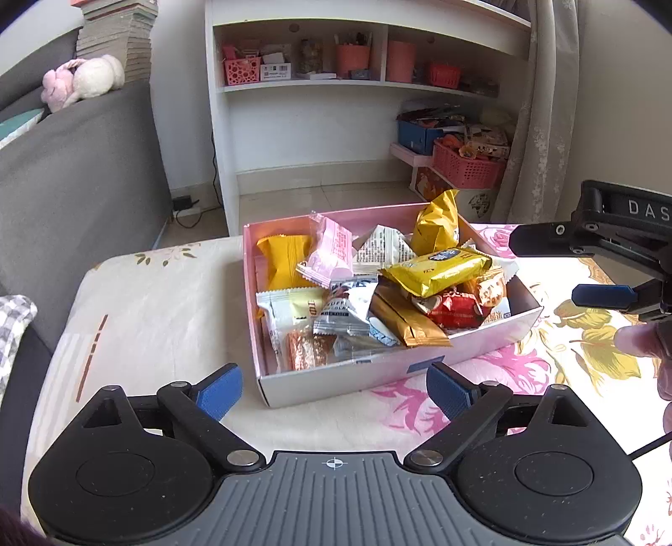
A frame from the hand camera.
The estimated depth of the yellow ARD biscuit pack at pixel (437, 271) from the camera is 23cm.
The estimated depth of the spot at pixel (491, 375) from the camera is 24cm.
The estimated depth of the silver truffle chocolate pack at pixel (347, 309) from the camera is 21cm.
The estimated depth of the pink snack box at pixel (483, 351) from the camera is 25cm.
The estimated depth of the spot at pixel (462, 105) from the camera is 95cm.
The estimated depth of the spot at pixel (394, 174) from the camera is 124cm.
